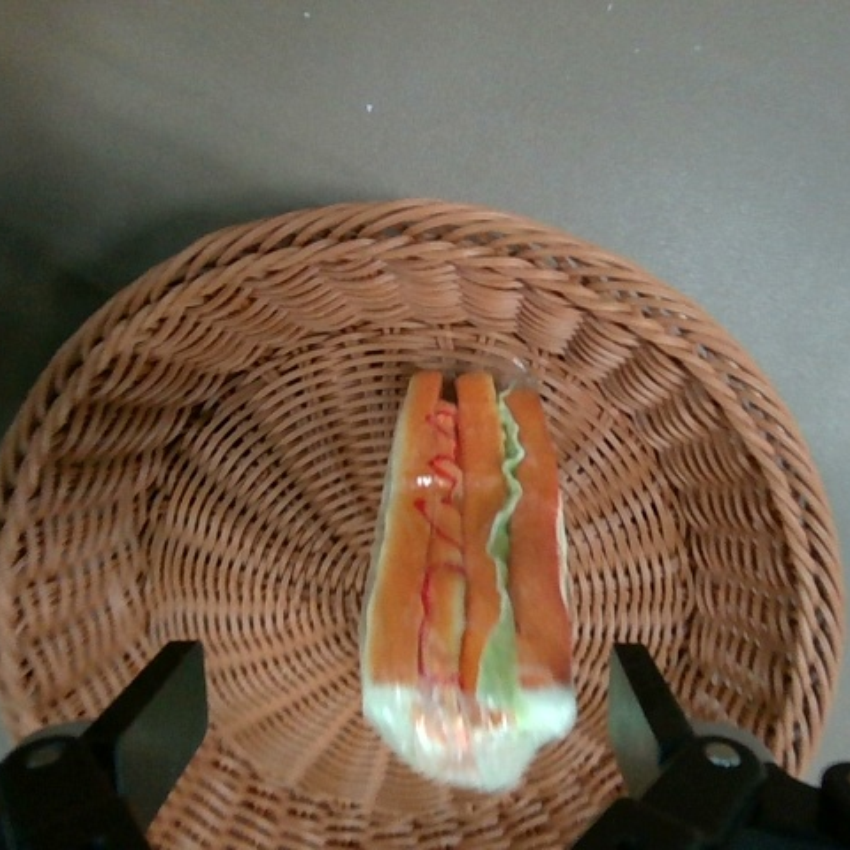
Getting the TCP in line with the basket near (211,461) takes 0.083 metres to the left and 0.025 metres up.
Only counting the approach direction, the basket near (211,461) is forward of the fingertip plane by 0.104 metres.
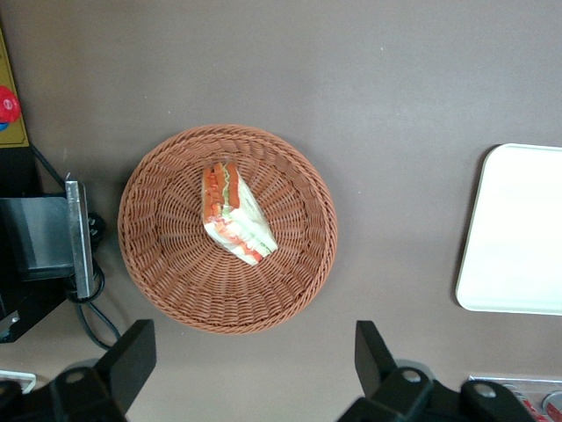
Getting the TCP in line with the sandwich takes 0.040 metres to the left and 0.017 metres up.
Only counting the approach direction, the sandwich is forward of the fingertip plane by 0.215 metres.
